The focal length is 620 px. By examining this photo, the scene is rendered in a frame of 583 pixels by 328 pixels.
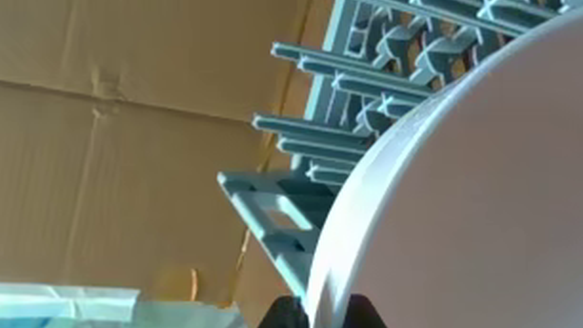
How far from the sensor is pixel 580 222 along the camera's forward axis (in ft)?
0.426

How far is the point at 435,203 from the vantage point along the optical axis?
118 millimetres

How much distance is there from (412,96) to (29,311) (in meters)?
0.459

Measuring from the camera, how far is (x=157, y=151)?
628mm

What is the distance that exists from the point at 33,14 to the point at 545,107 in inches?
20.63

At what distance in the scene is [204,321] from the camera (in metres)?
0.726

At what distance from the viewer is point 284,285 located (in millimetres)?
595

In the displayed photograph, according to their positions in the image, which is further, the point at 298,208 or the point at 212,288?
the point at 212,288

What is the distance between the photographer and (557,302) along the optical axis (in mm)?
135

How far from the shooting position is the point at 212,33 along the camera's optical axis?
0.605 meters

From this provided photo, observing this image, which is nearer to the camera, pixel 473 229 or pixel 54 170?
pixel 473 229

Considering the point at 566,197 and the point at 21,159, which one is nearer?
the point at 566,197

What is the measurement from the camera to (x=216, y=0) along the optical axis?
59.5 cm

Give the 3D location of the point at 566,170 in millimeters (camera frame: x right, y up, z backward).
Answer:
(56, -1, -124)

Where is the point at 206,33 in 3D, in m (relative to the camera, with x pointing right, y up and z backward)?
(-0.083, 0.129, -0.603)

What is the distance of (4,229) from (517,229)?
576 mm

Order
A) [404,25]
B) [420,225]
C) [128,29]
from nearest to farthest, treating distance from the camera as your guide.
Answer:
[420,225]
[404,25]
[128,29]

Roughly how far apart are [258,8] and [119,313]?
35.5cm

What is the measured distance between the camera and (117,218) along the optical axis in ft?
2.096

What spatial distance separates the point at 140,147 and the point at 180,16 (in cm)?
13.6

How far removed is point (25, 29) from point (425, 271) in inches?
20.38

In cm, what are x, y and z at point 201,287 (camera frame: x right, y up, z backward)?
(-9.9, -13.4, -70.1)

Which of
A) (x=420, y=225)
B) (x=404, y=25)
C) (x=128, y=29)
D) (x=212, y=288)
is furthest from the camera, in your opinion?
(x=212, y=288)
